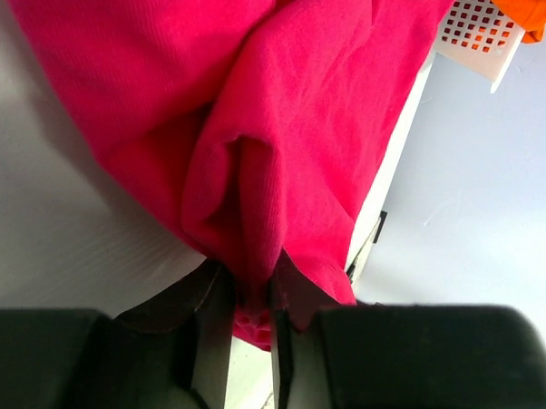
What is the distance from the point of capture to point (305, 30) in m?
0.11

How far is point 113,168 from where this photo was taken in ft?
0.31

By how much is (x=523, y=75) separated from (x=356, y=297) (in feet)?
2.23

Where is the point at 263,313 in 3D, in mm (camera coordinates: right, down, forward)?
(-4, 40, 129)

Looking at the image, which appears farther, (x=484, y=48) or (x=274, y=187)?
(x=484, y=48)

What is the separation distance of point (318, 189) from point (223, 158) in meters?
0.10

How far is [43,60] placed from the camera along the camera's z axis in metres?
0.07

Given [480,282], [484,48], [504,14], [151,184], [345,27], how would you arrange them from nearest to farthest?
[151,184], [345,27], [504,14], [484,48], [480,282]

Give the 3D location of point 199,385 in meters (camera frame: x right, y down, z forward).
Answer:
(-0.014, 0.034, 0.065)

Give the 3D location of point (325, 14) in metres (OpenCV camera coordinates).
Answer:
(0.018, -0.064, 0.119)

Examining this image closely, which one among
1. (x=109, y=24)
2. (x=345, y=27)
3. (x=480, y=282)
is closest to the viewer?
(x=109, y=24)

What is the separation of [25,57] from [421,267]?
96.9 centimetres

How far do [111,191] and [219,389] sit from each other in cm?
6.3

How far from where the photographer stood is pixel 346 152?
21.4cm

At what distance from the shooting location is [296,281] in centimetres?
9.8

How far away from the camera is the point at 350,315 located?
3.4cm

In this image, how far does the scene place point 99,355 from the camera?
34 mm

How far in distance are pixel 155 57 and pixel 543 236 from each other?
893mm

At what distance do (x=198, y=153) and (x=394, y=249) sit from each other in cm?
90.6

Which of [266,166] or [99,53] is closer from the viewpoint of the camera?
[99,53]

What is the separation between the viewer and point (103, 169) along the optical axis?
9.3 cm

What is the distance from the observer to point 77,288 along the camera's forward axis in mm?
102

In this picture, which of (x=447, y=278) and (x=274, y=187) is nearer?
(x=274, y=187)
